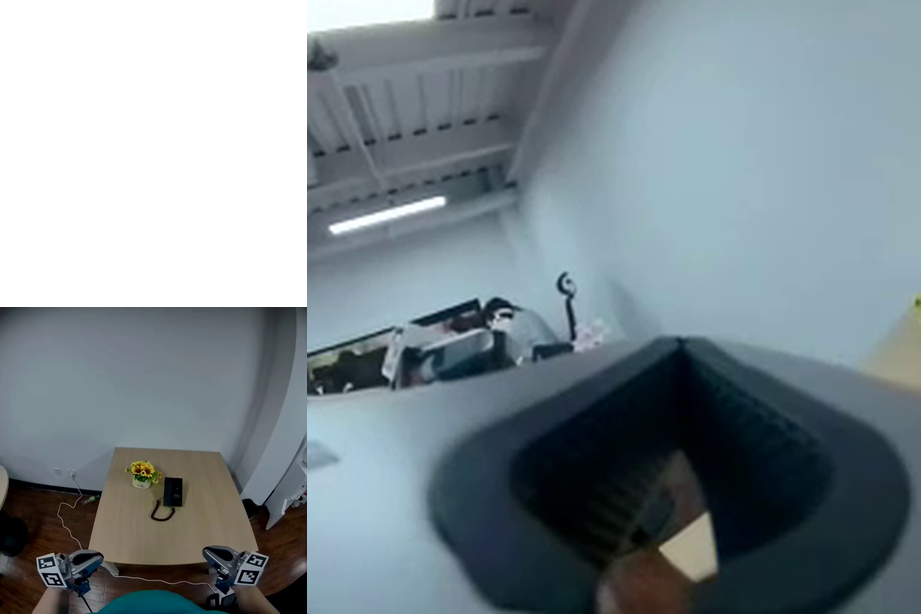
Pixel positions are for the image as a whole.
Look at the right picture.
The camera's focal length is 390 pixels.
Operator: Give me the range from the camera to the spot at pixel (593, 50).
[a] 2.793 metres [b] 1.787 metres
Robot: b
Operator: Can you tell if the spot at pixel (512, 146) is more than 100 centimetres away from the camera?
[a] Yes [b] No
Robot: a
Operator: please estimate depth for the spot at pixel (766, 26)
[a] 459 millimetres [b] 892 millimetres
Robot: b
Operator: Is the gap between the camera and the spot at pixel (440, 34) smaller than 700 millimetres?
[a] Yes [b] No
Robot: b
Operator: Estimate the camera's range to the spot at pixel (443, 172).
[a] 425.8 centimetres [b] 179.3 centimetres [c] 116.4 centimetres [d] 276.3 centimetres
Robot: a
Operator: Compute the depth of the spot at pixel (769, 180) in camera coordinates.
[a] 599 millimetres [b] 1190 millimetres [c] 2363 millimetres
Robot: b
